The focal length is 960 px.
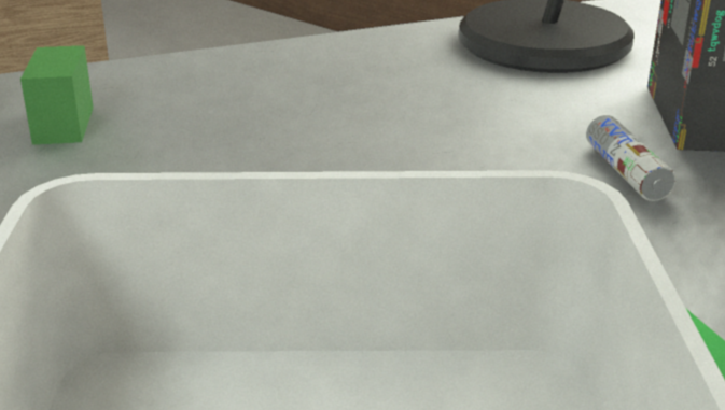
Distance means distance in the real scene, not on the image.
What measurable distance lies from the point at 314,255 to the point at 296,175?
0.115 feet

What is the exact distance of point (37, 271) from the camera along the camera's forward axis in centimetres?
35.4

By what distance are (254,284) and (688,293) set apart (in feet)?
0.67

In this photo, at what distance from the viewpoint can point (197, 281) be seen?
1.259ft

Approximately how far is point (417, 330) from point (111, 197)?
13.5 cm

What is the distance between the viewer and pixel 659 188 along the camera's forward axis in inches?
20.39

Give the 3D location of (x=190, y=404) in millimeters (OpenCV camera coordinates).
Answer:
(-67, 78, 372)

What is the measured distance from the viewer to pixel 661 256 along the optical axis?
0.47 m

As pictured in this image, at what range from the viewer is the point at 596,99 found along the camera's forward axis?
0.65 metres

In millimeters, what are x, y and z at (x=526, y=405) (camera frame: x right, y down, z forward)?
(63, 78, 374)

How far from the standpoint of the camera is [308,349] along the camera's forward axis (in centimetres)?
40.1

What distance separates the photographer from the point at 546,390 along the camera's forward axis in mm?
381

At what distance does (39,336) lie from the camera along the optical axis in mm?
356

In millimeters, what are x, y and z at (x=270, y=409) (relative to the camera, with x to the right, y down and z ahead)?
(-35, 79, 370)

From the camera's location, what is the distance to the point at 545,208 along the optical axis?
0.37 metres
